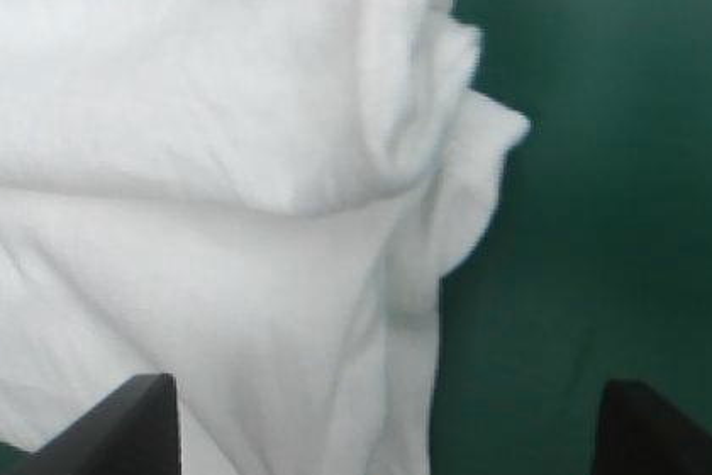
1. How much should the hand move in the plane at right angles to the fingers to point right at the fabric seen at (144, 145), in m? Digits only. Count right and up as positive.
(-0.043, 0.032)
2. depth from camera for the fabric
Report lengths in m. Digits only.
0.150
